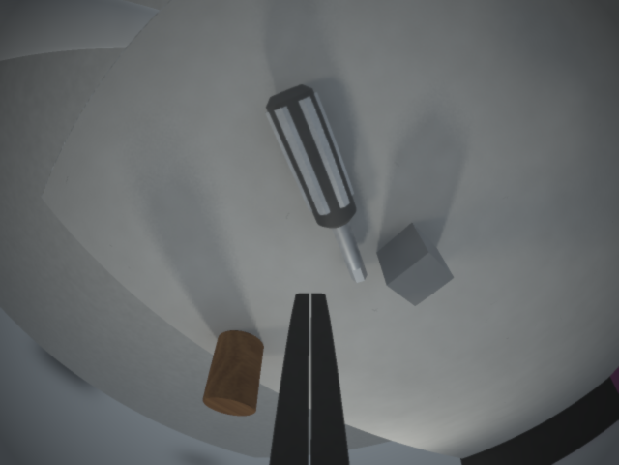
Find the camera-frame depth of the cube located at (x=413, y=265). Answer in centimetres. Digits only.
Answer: 11.7
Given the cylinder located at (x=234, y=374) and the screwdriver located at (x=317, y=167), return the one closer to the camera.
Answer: screwdriver
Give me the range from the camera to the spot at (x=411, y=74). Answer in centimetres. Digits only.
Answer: 9.4
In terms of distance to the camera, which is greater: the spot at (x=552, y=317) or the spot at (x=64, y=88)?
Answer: spot at (x=64, y=88)
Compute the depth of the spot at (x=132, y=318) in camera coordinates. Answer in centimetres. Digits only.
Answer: 151.3
